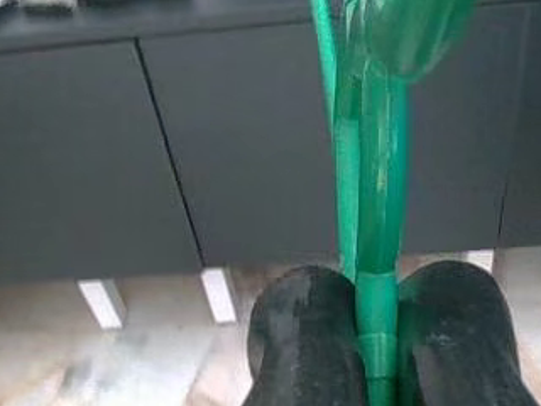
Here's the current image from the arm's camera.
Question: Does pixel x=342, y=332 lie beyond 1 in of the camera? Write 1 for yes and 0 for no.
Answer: 1

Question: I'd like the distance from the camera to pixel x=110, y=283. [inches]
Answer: 41.2 in

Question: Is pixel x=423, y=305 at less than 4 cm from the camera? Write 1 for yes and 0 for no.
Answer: 0

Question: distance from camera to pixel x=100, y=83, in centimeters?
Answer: 68.1 cm

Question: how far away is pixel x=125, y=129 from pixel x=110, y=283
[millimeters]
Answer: 391 mm

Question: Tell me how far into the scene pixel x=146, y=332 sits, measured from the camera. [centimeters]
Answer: 107.0 cm

